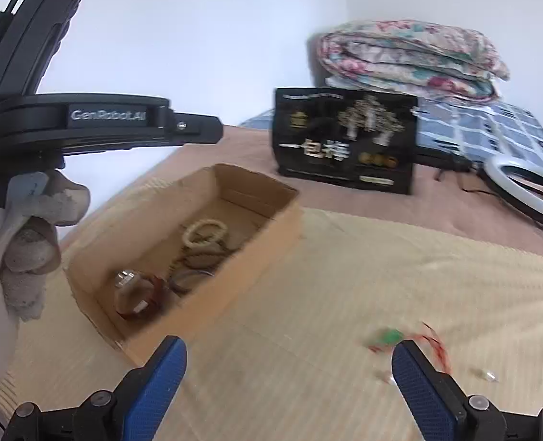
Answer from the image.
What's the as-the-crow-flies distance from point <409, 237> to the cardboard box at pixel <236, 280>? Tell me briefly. Point <409, 237> and the cardboard box at pixel <236, 280> sit about 21.9 centimeters from each other.
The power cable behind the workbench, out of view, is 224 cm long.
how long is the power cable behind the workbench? 224 cm
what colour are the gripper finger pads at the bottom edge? The gripper finger pads are blue.
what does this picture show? A gripper's view of a tabletop with an open box of bracelet-like items, some loose trinkets and a dark patterned case.
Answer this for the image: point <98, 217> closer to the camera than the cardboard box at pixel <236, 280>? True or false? False.
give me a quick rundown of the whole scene An open box holding what look like bracelets sits on the left of a light tabletop, with a few small trinkets loose on the right. Behind them are a dark patterned case, a white ring-shaped object and folded floral fabric. Parts of robot arms or grippers show at the left and bottom edges.
